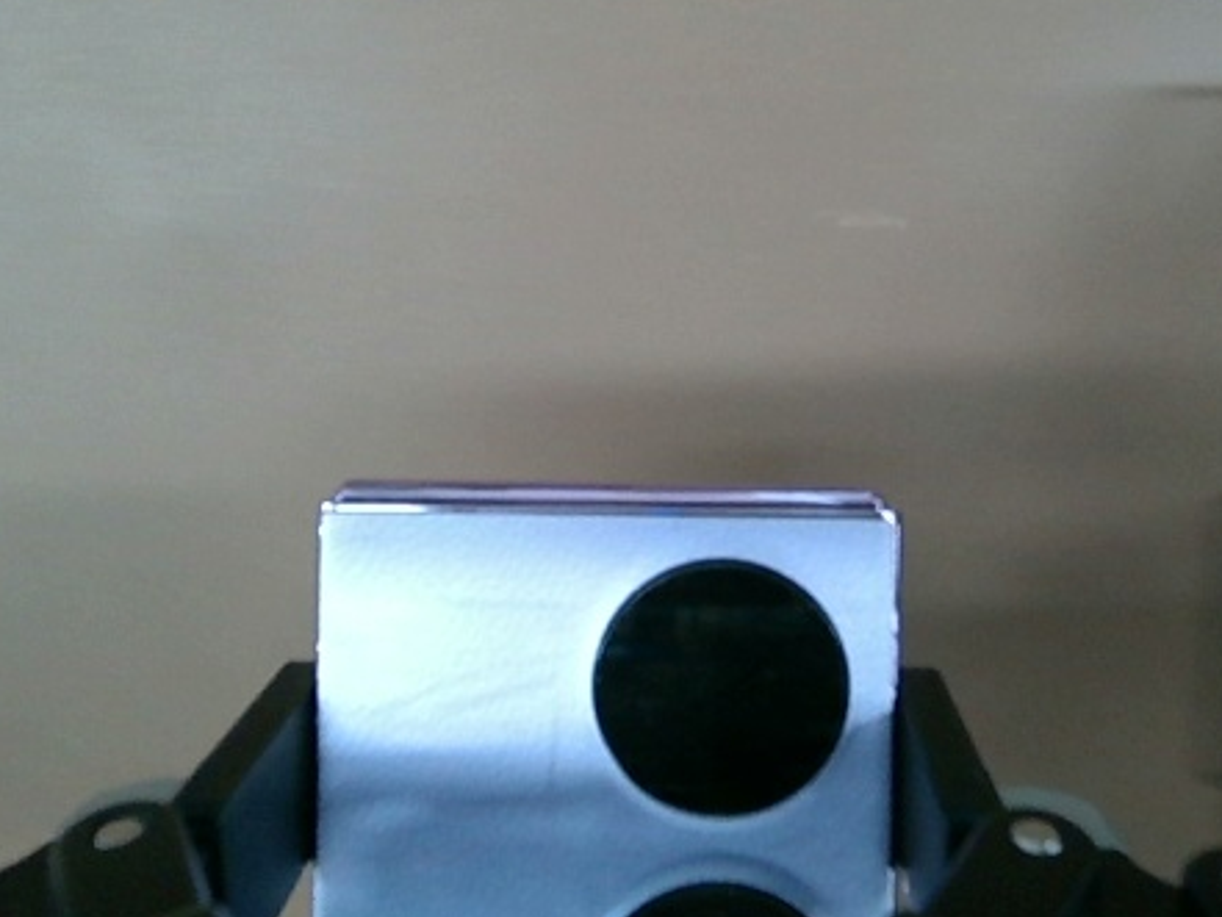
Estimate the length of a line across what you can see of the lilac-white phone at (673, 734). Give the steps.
True size ≈ 7.2 cm
Edge pixels: (319, 730), (890, 737)
Apparent size = sqrt((890 - 319)^2 + (737 - 730)^2) = 571 px
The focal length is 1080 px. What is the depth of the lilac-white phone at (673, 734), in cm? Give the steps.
Distance from the camera = focal length * true size / apparent size = 1080 * 7.2 / 571 = 13.6 cm
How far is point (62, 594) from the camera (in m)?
0.279
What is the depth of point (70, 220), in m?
0.276
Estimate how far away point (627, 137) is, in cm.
29.4
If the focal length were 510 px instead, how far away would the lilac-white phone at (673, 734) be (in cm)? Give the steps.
Distance from the camera = focal length * true size / apparent size = 510 * 7.2 / 571 = 6.4 cm
